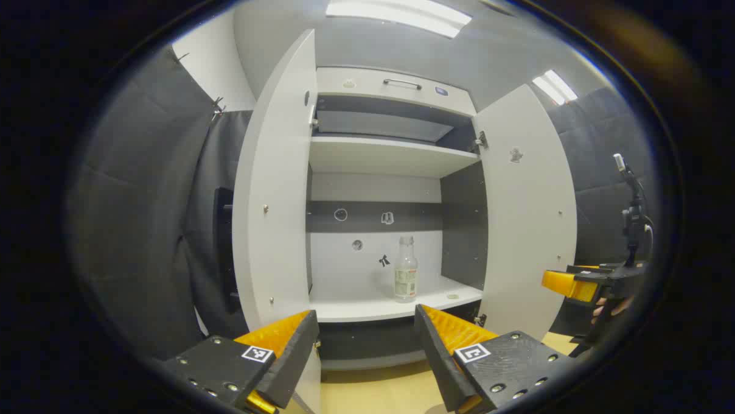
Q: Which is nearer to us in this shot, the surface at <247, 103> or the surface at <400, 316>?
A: The surface at <400, 316>
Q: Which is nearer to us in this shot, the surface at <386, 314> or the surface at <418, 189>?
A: The surface at <386, 314>
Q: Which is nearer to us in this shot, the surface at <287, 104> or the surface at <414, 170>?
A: The surface at <287, 104>
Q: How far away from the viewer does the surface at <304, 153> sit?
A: 0.357 m
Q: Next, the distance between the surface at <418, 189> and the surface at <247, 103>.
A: 2.546 m
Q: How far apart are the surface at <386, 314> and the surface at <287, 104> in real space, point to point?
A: 0.489 m
